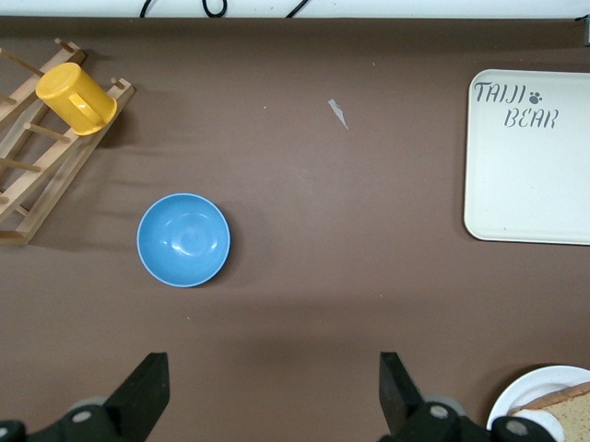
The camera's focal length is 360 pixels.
Guess how far pixel (446, 52) is from the lens.

55.5 cm.

How far does the camera sit from pixel (571, 376)?

51.7 cm.

What's the camera's distance to pixel (534, 152)?

54.9 cm.

distance from pixel (534, 152) to pixel (446, 52)?

20.7 cm.

How much is the distance from pixel (571, 376) to pixel (332, 178)?

45.5 cm.

Could you tell me how far apart pixel (263, 253) and pixel (36, 295) really are?

36.9 cm.

